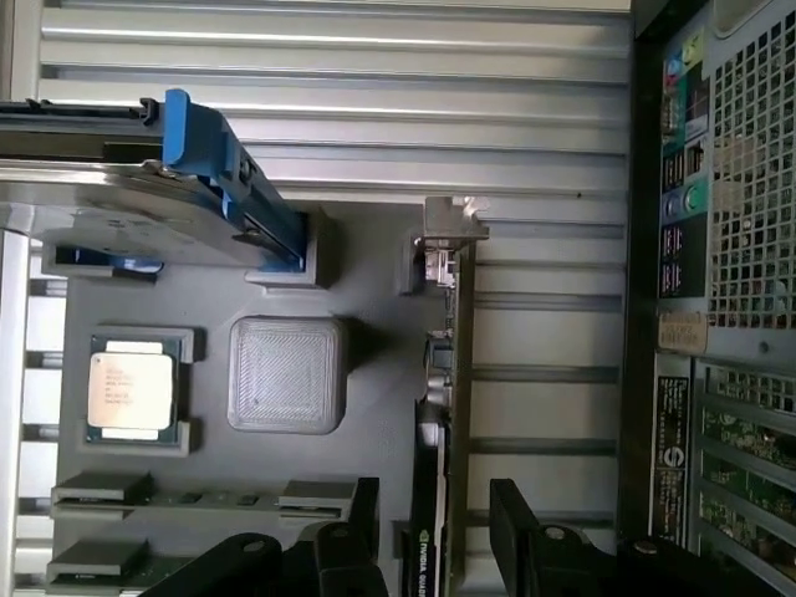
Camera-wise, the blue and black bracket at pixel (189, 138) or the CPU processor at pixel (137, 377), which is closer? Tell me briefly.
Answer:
The nearer one is the blue and black bracket.
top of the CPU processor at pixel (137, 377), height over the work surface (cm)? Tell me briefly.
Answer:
It reaches 1.6 centimeters.
